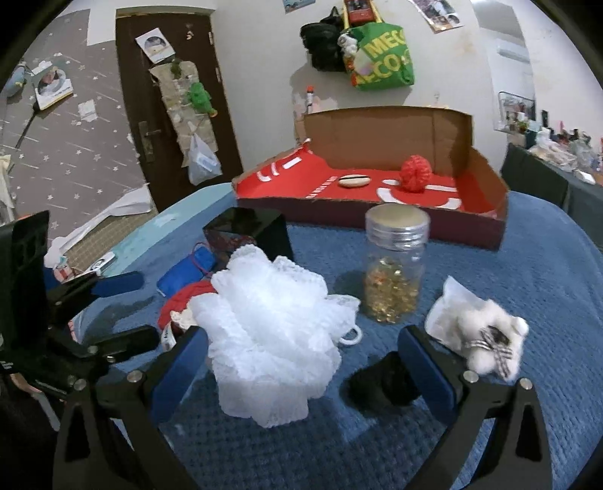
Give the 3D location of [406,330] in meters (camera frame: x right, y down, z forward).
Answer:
(0.049, 0.033, 0.098)

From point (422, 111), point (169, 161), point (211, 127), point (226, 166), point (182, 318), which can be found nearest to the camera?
point (182, 318)

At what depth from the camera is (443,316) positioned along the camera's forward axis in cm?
13.8

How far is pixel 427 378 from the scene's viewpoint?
73 millimetres

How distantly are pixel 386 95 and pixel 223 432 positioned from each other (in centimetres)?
139.8

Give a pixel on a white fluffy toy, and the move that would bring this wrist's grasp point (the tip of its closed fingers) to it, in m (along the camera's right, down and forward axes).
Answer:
(490, 339), offset (0.116, 0.012, -0.027)

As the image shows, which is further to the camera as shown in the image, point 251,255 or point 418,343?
point 251,255

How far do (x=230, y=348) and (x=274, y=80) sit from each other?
5.264 ft

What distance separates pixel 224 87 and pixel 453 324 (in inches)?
75.60

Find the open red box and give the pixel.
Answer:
(501, 222)

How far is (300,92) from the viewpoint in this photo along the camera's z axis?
114.1 centimetres

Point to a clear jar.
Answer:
(394,264)

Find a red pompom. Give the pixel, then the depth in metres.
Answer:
(416, 175), 0.301 metres

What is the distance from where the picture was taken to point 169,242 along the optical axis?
13.73 inches

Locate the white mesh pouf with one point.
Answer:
(270, 339)

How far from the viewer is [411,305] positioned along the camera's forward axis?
15.1 centimetres

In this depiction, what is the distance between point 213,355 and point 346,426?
0.082 m

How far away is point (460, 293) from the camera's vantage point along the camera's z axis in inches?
5.77

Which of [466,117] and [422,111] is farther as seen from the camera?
[422,111]

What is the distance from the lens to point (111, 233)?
2.757 ft

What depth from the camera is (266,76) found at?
3.741ft

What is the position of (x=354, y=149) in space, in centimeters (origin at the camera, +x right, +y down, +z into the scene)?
(11.0, -23.9, 44.2)
